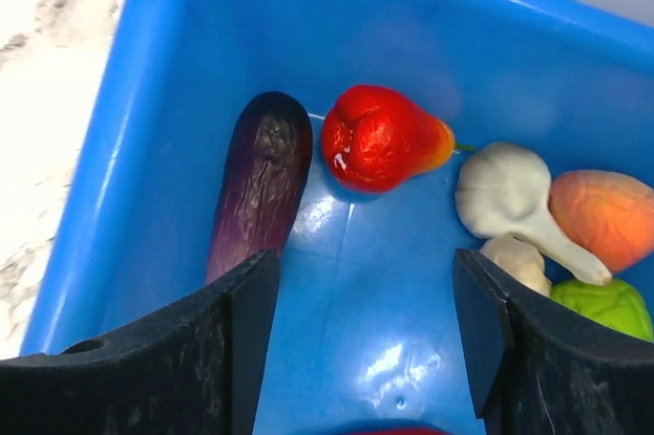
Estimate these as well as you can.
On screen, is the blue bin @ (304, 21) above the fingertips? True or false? true
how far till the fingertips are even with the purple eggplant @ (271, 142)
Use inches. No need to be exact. 3
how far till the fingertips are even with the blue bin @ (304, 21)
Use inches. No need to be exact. 4
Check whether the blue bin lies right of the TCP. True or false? false
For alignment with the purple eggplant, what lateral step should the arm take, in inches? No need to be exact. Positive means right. -2
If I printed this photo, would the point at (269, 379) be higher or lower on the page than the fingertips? lower
